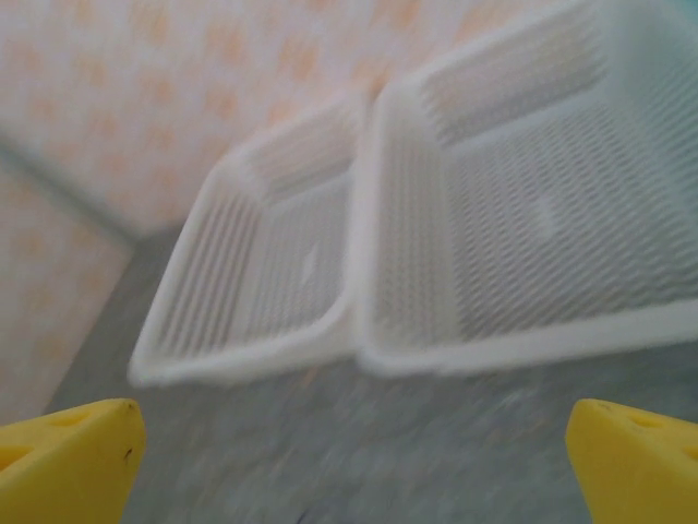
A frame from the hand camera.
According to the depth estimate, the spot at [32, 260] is 758mm from the camera.
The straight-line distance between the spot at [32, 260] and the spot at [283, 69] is 586mm.
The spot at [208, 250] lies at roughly 541mm from the camera.
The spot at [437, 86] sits 463mm from the camera.
